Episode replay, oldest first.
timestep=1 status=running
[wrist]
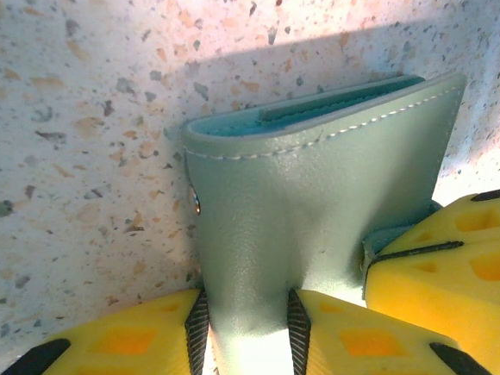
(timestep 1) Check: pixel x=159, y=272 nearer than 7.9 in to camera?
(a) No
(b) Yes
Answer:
b
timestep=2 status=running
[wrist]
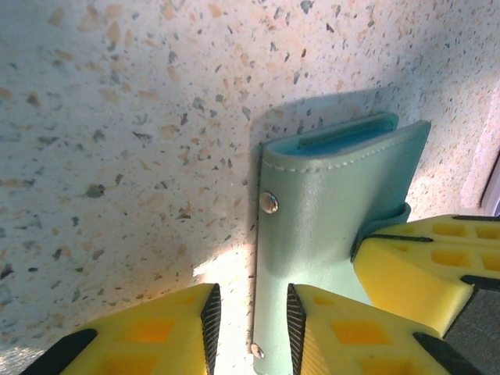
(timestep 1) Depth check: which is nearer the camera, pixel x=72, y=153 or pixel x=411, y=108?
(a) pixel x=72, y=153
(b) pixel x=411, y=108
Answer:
a
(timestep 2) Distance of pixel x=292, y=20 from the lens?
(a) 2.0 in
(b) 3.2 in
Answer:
b
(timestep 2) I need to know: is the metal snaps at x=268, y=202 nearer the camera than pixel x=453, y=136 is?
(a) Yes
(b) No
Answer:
a
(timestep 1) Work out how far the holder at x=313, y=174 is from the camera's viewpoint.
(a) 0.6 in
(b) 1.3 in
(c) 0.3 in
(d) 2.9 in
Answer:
d
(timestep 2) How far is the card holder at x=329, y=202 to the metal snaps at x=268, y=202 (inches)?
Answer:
0.8 in.
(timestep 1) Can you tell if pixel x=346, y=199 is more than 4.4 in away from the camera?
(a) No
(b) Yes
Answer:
a
